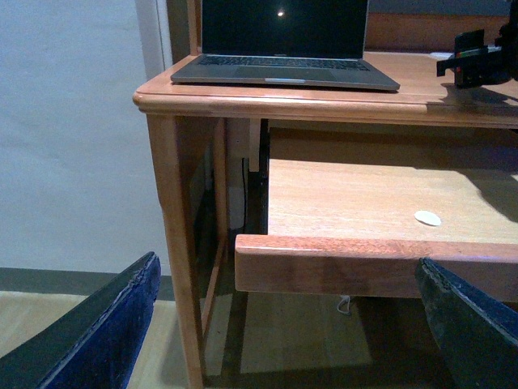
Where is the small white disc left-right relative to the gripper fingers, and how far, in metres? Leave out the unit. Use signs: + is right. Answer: 0.157
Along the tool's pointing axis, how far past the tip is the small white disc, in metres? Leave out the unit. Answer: 0.188
